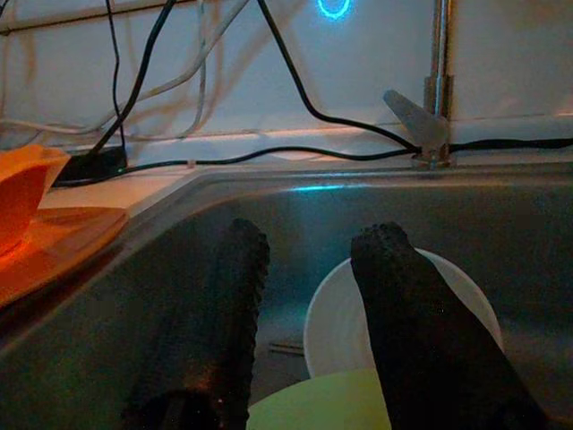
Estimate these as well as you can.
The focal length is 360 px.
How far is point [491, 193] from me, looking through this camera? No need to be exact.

Point [491, 193] sits about 0.34 m away.

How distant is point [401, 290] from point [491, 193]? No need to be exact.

roughly 0.31 m

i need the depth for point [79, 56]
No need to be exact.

Maybe 0.48 m.

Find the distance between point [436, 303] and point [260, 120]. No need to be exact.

approx 0.42 m

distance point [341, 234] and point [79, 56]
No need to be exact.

I'd say 0.42 m.

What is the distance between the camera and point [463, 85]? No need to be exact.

About 0.39 m from the camera.

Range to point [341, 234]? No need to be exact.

It's 0.38 m away.

